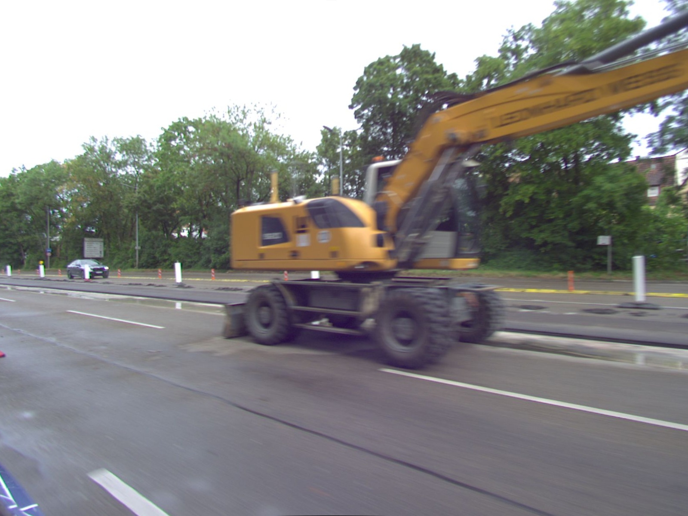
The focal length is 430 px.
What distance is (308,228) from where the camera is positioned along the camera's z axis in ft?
22.1

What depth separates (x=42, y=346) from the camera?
786 centimetres

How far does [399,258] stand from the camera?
668 centimetres

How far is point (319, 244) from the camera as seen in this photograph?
6600 millimetres

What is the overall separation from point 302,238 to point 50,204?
6484cm

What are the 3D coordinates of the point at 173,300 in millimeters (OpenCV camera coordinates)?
(-6796, 1639, 16956)

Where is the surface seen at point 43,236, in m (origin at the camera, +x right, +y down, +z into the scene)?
(-50.39, -3.56, 70.98)

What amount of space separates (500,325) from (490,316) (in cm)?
21

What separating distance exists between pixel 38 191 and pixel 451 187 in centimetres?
6714

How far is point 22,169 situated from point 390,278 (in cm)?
7996

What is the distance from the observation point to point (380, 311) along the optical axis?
652cm

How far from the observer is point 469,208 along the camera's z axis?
7.38 m

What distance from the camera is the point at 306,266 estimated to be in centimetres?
676

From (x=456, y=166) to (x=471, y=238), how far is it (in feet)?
4.89

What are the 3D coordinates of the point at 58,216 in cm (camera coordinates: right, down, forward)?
(-4127, -584, 6115)

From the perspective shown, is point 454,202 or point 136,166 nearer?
point 454,202

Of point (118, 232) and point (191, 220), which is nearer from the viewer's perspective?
point (191, 220)

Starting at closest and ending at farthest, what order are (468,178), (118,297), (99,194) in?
(468,178)
(118,297)
(99,194)

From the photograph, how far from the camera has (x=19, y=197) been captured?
58443 mm

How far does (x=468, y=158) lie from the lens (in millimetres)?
6378

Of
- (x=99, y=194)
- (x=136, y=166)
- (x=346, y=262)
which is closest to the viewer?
(x=346, y=262)

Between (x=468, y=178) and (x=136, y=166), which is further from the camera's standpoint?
(x=136, y=166)

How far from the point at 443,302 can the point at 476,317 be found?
1.05 meters
